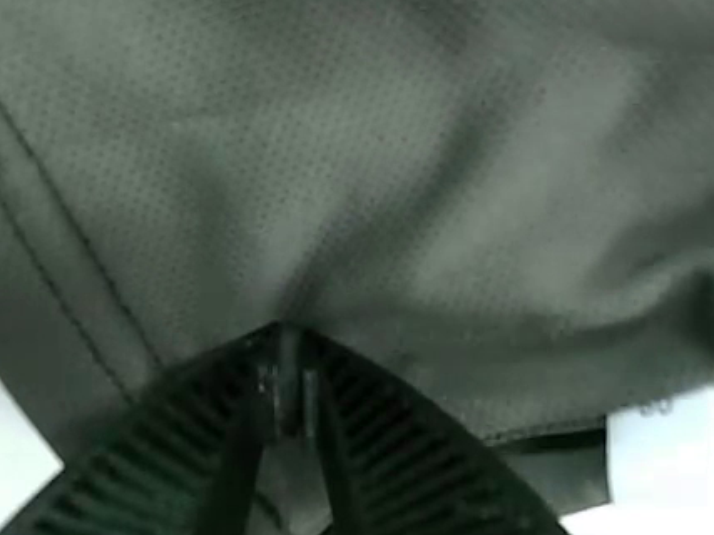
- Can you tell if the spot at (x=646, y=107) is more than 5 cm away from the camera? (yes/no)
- Yes.
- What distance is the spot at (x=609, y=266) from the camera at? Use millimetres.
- I'd say 124 mm.
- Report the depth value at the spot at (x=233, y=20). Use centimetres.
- I'd say 10.0 cm.
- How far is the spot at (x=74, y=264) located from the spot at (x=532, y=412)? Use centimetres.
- My estimate is 7.9 cm.
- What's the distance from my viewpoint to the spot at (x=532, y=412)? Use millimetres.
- 131 mm or so.
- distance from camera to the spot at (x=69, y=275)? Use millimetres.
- Maybe 112 mm.
